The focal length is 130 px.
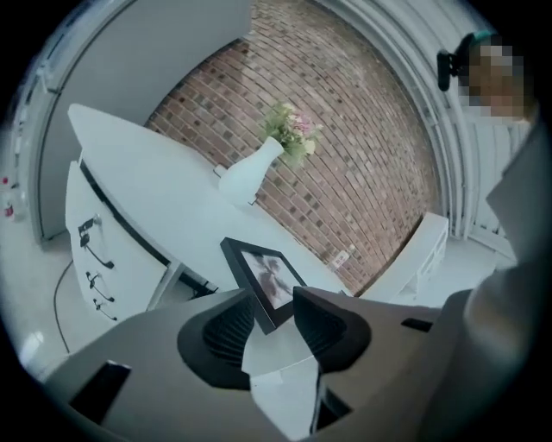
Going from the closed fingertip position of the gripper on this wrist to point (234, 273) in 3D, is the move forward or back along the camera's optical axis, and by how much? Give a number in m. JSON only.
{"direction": "forward", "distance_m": 0.032}

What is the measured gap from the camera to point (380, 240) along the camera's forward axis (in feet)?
3.15

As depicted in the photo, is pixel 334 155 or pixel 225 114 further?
pixel 334 155

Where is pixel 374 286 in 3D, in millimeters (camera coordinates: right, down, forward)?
(967, 662, 1005)

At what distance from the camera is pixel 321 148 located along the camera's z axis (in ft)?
2.21

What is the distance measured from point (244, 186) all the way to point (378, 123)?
107.4 cm

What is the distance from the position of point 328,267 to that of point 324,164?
2.140ft

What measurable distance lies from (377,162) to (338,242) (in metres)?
0.65

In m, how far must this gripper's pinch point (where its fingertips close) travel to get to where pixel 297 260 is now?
0.31

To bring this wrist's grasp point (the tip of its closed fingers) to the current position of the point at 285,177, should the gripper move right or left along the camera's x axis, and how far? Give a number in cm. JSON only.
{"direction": "right", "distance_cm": 4.7}

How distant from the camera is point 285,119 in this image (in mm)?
279

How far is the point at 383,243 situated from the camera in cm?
97.9

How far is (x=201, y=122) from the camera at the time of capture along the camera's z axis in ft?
1.76

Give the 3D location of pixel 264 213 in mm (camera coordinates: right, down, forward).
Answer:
(-57, -25, 632)

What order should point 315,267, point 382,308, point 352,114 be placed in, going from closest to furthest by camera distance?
1. point 382,308
2. point 315,267
3. point 352,114

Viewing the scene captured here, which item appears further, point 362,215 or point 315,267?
point 362,215

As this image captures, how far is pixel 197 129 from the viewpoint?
0.55 meters

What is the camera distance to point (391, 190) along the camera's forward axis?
83.1cm

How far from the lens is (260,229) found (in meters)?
0.37

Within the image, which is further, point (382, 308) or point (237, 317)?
point (237, 317)

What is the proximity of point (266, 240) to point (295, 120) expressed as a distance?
286mm

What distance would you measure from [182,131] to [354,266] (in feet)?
5.06

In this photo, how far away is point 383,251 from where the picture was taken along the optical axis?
101.1cm

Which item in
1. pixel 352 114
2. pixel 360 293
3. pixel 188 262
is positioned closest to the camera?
pixel 188 262

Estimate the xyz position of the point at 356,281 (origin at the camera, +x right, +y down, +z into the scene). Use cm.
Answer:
(78.0, 61.1, 106.4)

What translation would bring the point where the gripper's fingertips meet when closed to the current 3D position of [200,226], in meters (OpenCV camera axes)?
(-0.114, -0.042, 0.058)

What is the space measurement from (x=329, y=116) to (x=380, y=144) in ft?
1.50
